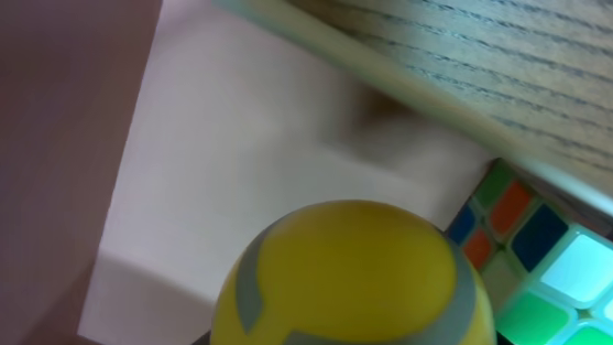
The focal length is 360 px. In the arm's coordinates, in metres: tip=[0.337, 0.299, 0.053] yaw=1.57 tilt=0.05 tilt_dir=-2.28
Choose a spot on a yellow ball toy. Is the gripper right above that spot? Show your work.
Yellow ball toy: at (353, 312)
Where the gripper would land: (354, 225)
Error right in the image ≈ 0.002 m
Error up in the image ≈ 0.029 m, after correcting for the viewing angle (in raw pixels, the point is below the landing spot)
Image right, in the arm's axes = (cos(yaw), sin(yaw)) = (cos(1.57), sin(1.57)) = (0.001, 1.000)
Image up, in the arm's axes = (-sin(yaw), cos(yaw)) = (-1.000, 0.001)
Move = error right × image right + error up × image up = 0.002 × (0.001, 1.000) + 0.029 × (-1.000, 0.001) = (-0.029, 0.002) m
Target = tip + move = (0.337, 0.299) + (-0.029, 0.002) = (0.308, 0.301) m
Length of the move = √((-0.029)² + 0.002²) = 0.029 m
Lined up (within 0.02 m)? 0.029 ≥ 0.02, so no
